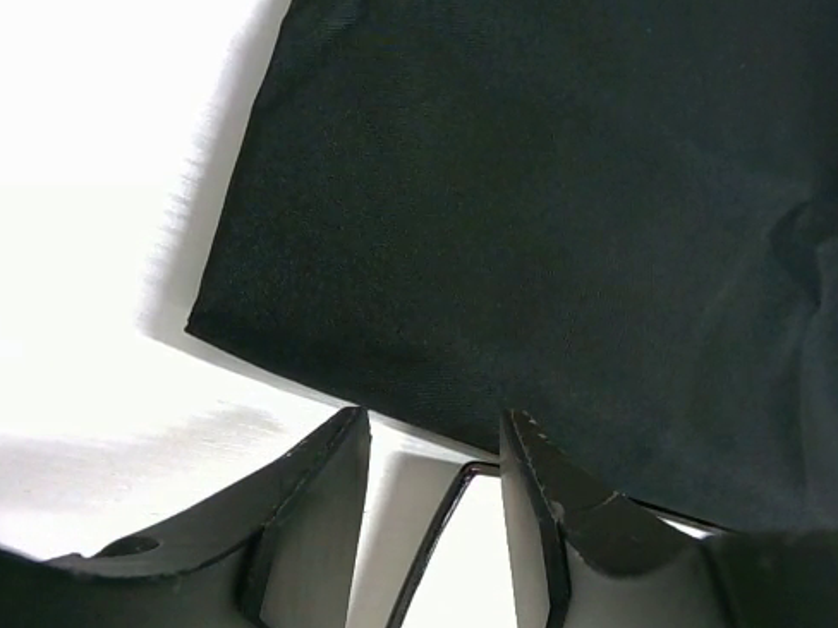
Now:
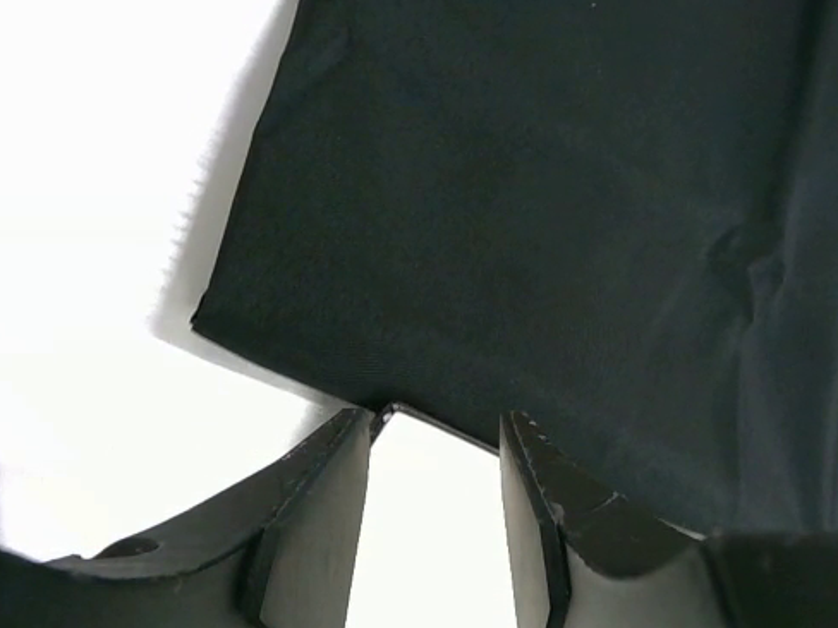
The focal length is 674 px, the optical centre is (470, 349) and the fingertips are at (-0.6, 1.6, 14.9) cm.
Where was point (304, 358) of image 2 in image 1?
[309, 359]
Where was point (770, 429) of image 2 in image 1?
[837, 427]
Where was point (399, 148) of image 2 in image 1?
[418, 121]
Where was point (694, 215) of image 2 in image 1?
[756, 190]
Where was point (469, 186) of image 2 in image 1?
[499, 162]
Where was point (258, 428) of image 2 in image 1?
[261, 430]
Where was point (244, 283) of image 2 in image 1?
[241, 278]
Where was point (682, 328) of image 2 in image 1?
[739, 317]
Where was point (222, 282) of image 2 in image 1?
[216, 276]
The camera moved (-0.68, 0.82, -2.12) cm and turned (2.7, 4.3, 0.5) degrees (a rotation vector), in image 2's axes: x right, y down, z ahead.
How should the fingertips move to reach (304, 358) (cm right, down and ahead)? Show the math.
Same point in image 1: (309, 359)
Lens distortion: small
Corrected for the turn = (309, 359) rotated by (-2.7, -4.3, -0.5) degrees = (254, 393)
Disparity in x = 254 - 304 = -50 px
Pixels from centre = 254 - 470 = -216 px
Depth = (focal length * move right - pixels from centre * move ahead) / disparity = (674 * (-0.68) - (-216) * (-2.12)) / (-50) = (-458.32 - 457.92) / (-50) = -916.24 / (-50) = 18.3 cm
Right of the camera = (x - centre x) * depth / focal length = (304 - 470) * 18.3 / 674 = -4.5 cm
Down from the camera = (y - centre y) * depth / focal length = (358 - 349) * 18.3 / 674 = 0.2 cm
From the fingertips = (right, down, depth) - fingertips = (-4.5, 0.2, 18.3) - (-0.6, 1.6, 14.9) = (-3.9, -1.4, 3.4) cm
Would the fingertips close on that exact spot? no
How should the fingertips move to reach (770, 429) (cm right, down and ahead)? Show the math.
Same point in image 1: (837, 427)
Lens distortion: small
Corrected for the turn = (837, 427) rotated by (-2.7, -4.3, -0.5) degrees = (777, 453)
Disparity in y = 453 - 429 = 24 px
Pixels from centre = 453 - 349 = 104 px
Depth = (focal length * move down - pixels from centre * move ahead) / disparity = (674 * 0.82 - 104 * (-2.12)) / 24 = (552.68 - (-220.48)) / 24 = 773.16 / 24 = 32.2 cm
Right of the camera = (x - centre x) * depth / focal length = (770 - 470) * 32.2 / 674 = 14.3 cm
Down from the camera = (y - centre y) * depth / focal length = (429 - 349) * 32.2 / 674 = 3.8 cm
From the fingertips = (right, down, depth) - fingertips = (14.3, 3.8, 32.2) - (-0.6, 1.6, 14.9) = (14.9, 2.2, 17.3) cm
Would the fingertips close on that exact spot? no
